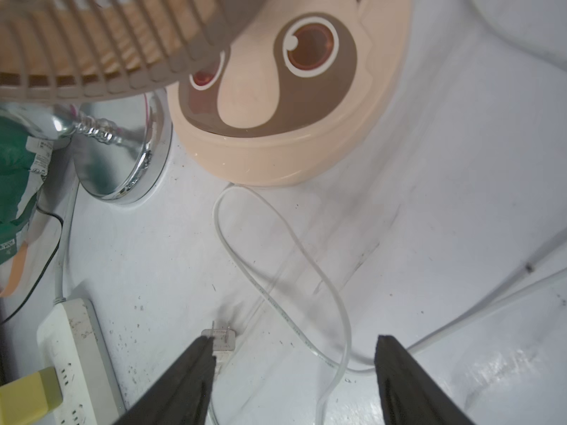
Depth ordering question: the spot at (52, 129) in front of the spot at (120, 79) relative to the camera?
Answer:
No
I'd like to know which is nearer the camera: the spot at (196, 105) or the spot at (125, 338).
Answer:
The spot at (196, 105)
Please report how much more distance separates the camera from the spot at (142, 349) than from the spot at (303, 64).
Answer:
0.098m
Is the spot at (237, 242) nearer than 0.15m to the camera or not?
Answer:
No
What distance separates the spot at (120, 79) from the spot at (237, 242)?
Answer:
0.139m
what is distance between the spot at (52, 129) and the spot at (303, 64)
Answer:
0.233m
